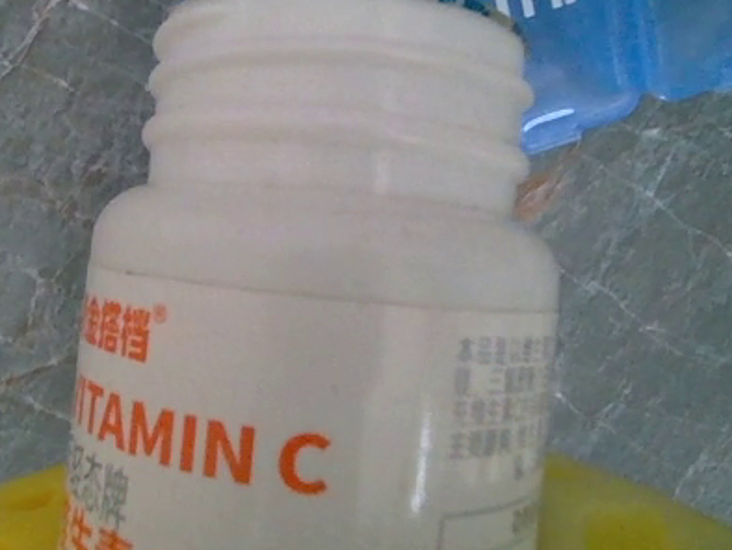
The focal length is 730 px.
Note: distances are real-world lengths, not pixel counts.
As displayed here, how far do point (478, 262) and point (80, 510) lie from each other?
0.129 feet

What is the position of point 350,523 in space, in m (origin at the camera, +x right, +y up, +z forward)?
(-0.001, -0.018, 0.056)

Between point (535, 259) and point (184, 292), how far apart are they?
30 mm

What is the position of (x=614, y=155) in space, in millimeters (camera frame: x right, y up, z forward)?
(42, 21, 131)

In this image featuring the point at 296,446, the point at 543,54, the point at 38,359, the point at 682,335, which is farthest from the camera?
the point at 682,335

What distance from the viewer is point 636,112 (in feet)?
0.42

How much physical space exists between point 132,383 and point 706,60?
0.292ft

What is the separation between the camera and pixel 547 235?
133mm

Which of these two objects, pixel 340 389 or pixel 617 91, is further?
pixel 617 91

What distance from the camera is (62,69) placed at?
0.11 meters

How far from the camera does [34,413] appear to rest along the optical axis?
12.3 cm

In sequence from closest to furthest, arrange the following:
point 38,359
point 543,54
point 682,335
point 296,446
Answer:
point 296,446 < point 543,54 < point 38,359 < point 682,335

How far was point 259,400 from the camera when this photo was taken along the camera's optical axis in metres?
0.06

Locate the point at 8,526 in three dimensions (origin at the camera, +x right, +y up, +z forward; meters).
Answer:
(-0.034, -0.024, 0.069)

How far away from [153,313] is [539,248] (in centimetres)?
3.4

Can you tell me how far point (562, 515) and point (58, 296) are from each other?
3.31 inches

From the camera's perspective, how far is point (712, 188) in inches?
5.40

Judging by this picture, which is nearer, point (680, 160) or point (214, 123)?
point (214, 123)

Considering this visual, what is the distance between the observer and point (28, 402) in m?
0.12

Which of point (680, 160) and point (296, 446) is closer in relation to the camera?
point (296, 446)

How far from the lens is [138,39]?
10.7 centimetres

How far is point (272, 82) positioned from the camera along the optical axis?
0.06 metres

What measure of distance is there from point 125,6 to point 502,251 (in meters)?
0.07
